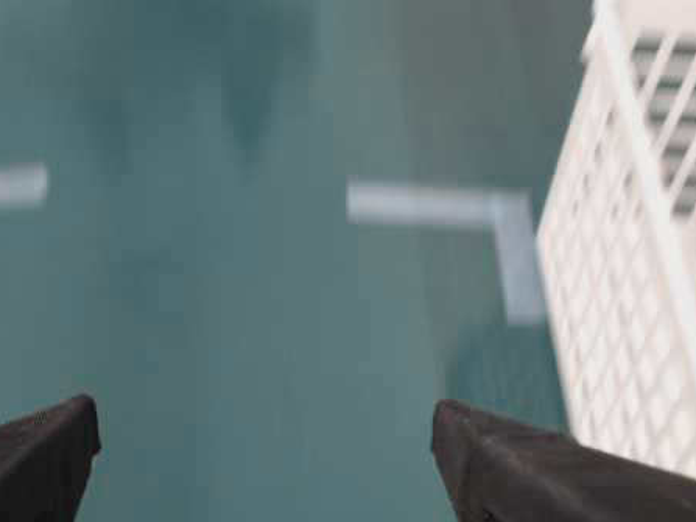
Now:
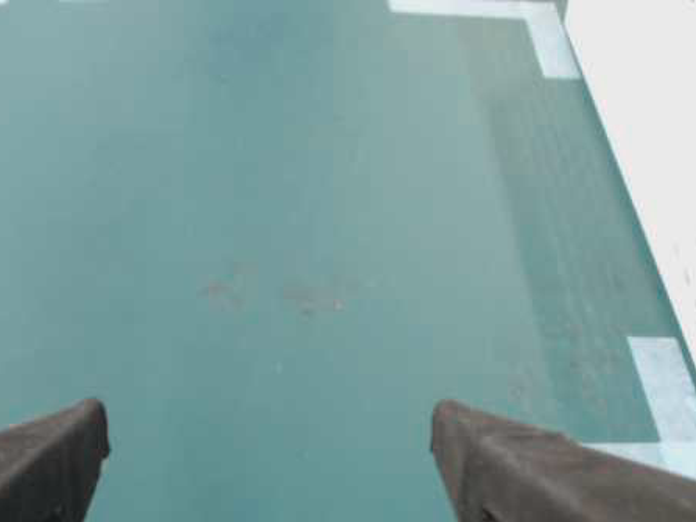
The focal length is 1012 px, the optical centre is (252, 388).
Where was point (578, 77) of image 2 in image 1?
[546, 319]
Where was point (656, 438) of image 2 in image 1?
out of view
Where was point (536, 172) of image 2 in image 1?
hidden
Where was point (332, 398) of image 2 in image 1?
out of view
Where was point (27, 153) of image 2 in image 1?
out of view
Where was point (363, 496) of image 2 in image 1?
out of view
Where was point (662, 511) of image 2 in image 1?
on the gripper
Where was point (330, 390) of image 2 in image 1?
out of view
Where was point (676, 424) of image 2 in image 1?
out of view
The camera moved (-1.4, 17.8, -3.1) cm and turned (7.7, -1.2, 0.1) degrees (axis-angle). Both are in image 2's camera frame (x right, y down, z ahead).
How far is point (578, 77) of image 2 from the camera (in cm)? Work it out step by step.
In image 1: (546, 319)
Lens distortion: small
Without the rotation = (546, 319) rotated by (-7.7, 1.2, -0.1) degrees = (569, 455)
Parallax in y = 455 - 77 = 378 px
Pixels from centre = 455 - 388 = 67 px
Depth = (focal length * move down - pixels from centre * move ahead) / parallax = (1012 * 17.8 - 67 * (-3.1)) / 378 = (18013.6 - (-207.7)) / 378 = 18221.3 / 378 = 48.2 cm
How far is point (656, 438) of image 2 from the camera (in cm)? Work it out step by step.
In image 1: out of view, so can't triangulate
Estimated depth ≈ 33.1 cm
